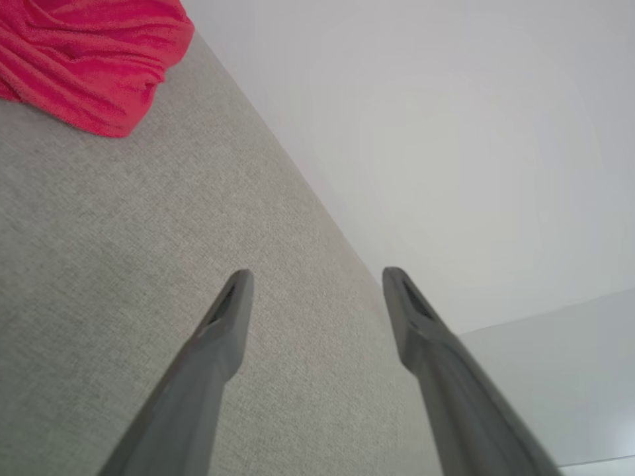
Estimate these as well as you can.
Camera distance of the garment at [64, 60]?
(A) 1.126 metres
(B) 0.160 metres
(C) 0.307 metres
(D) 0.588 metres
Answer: B
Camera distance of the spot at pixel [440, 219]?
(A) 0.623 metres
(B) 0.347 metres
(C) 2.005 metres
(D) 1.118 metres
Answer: A
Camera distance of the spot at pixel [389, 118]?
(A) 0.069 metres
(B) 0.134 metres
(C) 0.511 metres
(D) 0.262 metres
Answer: C
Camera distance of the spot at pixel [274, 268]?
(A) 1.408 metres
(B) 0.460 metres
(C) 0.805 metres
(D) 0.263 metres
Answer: D
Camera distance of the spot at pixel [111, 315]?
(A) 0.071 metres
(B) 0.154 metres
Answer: B
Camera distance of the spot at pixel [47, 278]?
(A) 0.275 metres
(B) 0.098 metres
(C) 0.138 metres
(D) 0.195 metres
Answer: C
